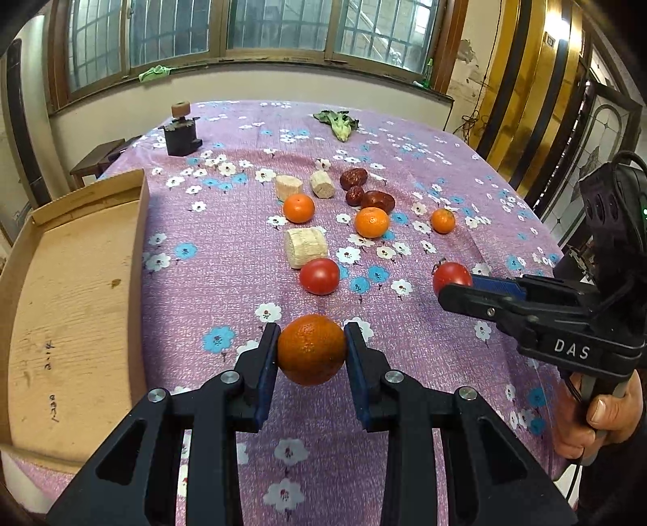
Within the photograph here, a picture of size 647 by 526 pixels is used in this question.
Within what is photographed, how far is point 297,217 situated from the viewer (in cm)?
25.5

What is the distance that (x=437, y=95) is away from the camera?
3.530 ft

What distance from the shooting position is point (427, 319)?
0.664ft

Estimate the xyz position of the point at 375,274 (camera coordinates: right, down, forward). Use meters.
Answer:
(0.061, 0.008, 0.230)

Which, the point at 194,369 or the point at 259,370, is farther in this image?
the point at 194,369

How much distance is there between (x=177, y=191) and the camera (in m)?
0.287

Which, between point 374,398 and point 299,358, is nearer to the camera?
point 374,398

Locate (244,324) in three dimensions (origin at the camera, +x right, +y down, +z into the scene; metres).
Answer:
(-0.050, 0.045, 0.181)

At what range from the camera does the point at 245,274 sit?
0.699 feet

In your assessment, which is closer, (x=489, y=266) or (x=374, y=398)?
(x=374, y=398)

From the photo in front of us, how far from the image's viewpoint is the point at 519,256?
0.288m

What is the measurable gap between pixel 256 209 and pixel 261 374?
224 mm

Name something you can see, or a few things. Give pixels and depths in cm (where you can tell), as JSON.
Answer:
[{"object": "flowered worktop", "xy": [227, 250], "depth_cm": 22.9}, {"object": "wooden tray", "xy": [77, 299]}, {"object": "pale cut block", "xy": [305, 246], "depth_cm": 20.6}]

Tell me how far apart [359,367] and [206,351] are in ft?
0.404

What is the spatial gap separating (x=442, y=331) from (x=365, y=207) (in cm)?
16.1

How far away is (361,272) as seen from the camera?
0.229 metres

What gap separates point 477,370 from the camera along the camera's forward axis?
16.9cm

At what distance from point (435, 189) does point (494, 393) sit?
326 mm
